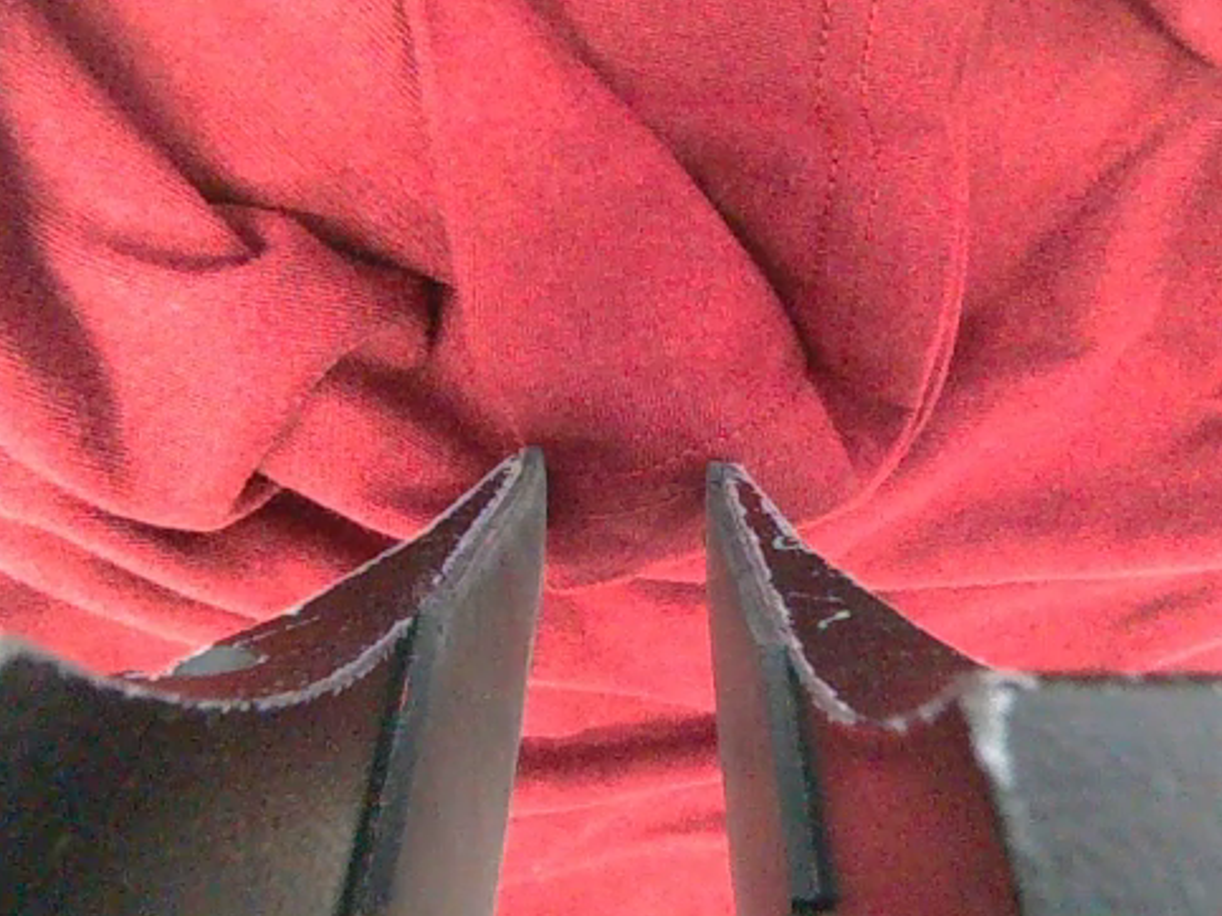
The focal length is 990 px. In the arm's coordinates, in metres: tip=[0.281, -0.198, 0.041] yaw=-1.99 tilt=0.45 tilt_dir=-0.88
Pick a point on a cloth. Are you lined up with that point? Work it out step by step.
Cloth: at (691, 54)
Where the gripper would land: (620, 474)
Offset right in the picture ≈ 0.015 m
Offset up in the picture ≈ 0.058 m
Picture right, in the arm's axes = (cos(yaw), sin(yaw)) = (cos(-1.99), sin(-1.99)) = (-0.407, -0.913)
Picture up, in the arm's axes = (-sin(yaw), cos(yaw)) = (0.913, -0.407)
Move = offset right × picture right + offset up × picture up = 0.015 × (-0.407, -0.913) + 0.058 × (0.913, -0.407) = (0.047, -0.037) m
Target = tip + move = (0.281, -0.198) + (0.047, -0.037) = (0.328, -0.235) m
Length of the move = √(0.047² + (-0.037)²) = 0.060 m
Lined up (within 0.02 m)? 0.060 ≥ 0.02, so no
